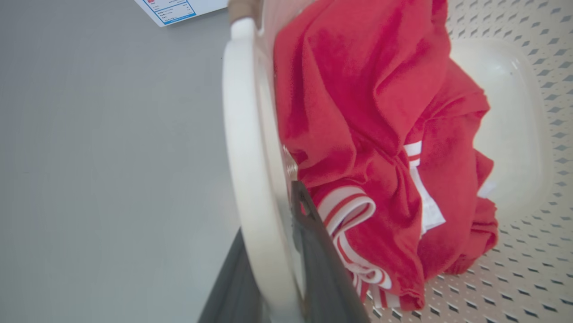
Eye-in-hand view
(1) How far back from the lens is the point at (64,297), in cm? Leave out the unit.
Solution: 22.0
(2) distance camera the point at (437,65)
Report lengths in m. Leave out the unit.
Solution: 0.121
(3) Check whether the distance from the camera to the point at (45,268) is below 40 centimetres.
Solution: yes
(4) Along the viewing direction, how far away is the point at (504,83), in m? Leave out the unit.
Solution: 0.207
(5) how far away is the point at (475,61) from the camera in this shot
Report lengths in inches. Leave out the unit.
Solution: 8.1
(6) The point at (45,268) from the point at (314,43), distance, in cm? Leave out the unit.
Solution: 34.8
